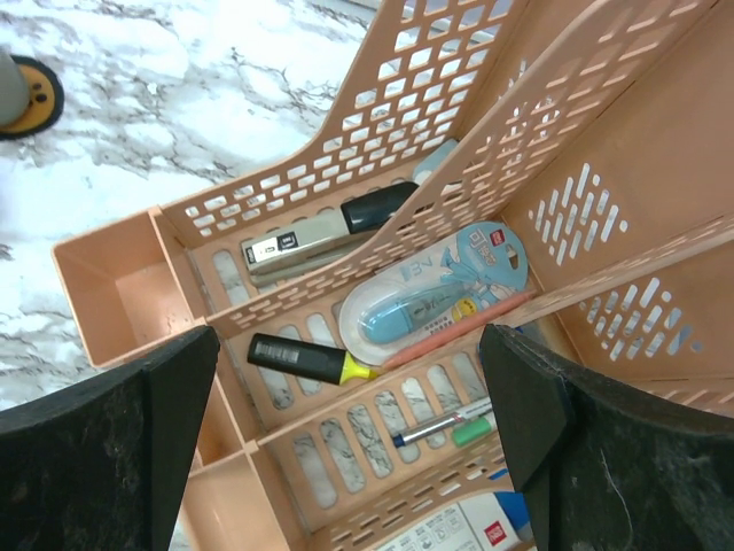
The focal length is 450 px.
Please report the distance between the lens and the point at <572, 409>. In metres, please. 0.089
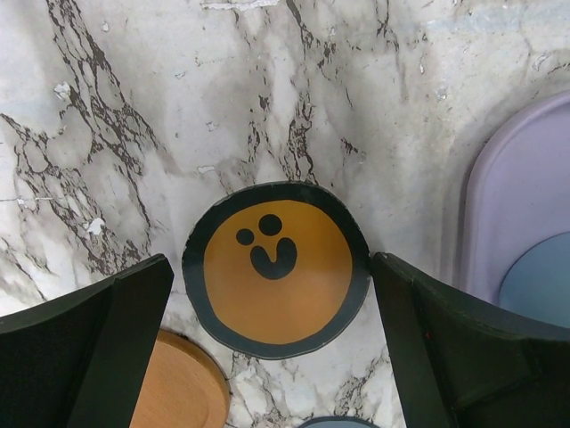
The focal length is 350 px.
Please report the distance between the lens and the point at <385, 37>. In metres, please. 0.118
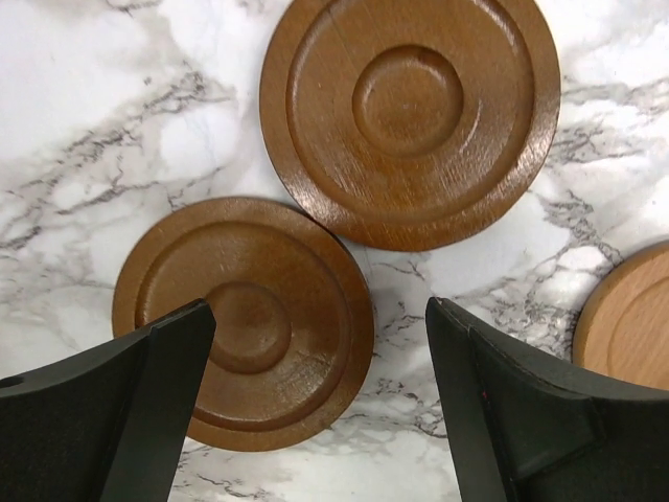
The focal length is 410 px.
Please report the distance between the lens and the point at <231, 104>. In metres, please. 0.163
